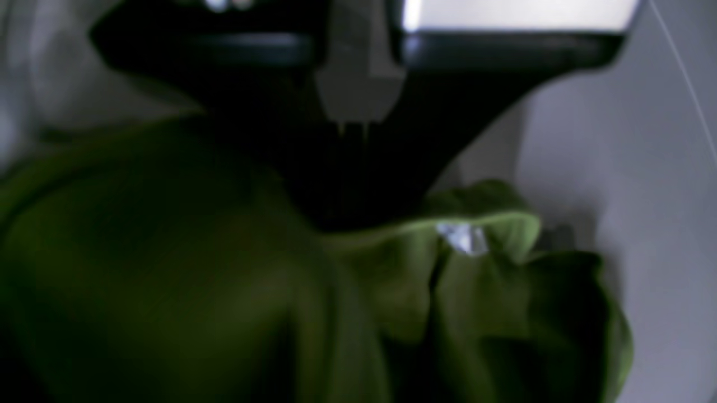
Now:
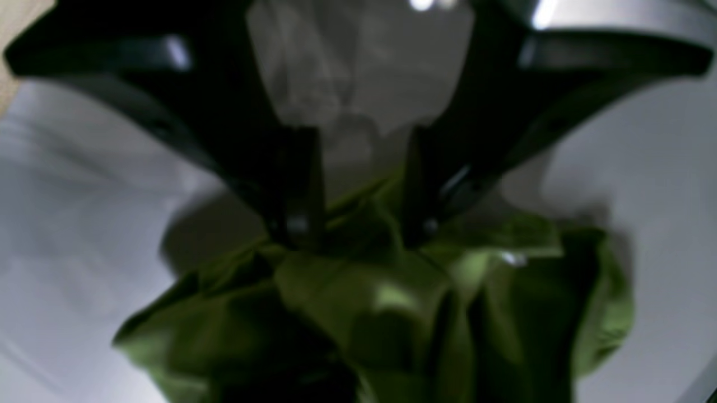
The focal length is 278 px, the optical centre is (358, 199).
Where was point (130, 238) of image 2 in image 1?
out of view
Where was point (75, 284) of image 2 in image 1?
out of view
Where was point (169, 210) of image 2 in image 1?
out of view
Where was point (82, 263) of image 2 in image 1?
out of view
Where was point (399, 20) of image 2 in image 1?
out of view
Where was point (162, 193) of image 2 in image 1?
out of view
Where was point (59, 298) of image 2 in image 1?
out of view
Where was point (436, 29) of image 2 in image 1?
out of view
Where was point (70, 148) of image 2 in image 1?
out of view
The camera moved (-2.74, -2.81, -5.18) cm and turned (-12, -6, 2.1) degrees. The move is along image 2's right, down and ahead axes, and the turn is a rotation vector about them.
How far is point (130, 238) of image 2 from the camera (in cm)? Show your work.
Match in image 1: out of view, so can't triangulate
Estimated depth ≈ 14.9 cm
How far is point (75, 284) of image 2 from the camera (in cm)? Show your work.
Match in image 1: out of view, so can't triangulate
Estimated depth ≈ 15.0 cm
